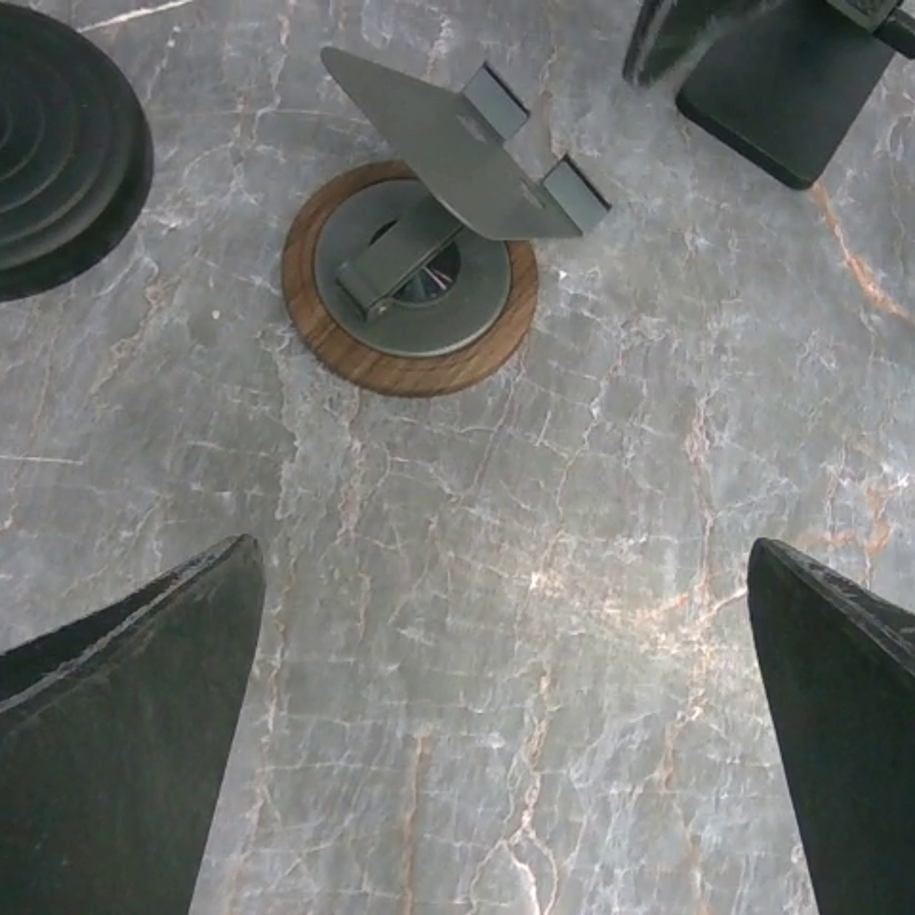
Operator: In image terms, is the wooden disc seen at 403,376 left of the end effector? Format: JSON
Robot: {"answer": true}
Operator: if the hand moves 6.1 cm straight ahead, does it still fall short of the wooden disc seen at 403,376
Format: JSON
Robot: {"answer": true}
